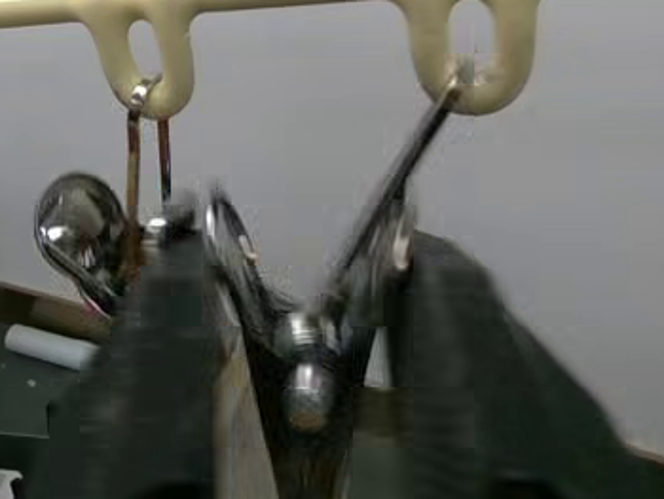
<question>Need depth of the metal clip @ 296,363 from the camera. Answer in mm.</question>
<answer>94 mm.</answer>
<question>ok so the spot at 298,479 and the spot at 205,342, which one is further away from the camera in this shot</question>
<answer>The spot at 298,479.</answer>
<question>Next: the spot at 321,389 or the spot at 152,382, which is closer to the camera?</question>
<answer>The spot at 152,382.</answer>
<question>Tell me how far into the scene the spot at 370,260 sits, measured from the camera. Answer in mm.</question>
<answer>96 mm.</answer>
<question>The spot at 370,260 from the spot at 152,382, distance (mm)?</question>
<answer>36 mm.</answer>
<question>What's the distance to the spot at 293,370 from the camera position (mm)?</question>
<answer>94 mm.</answer>
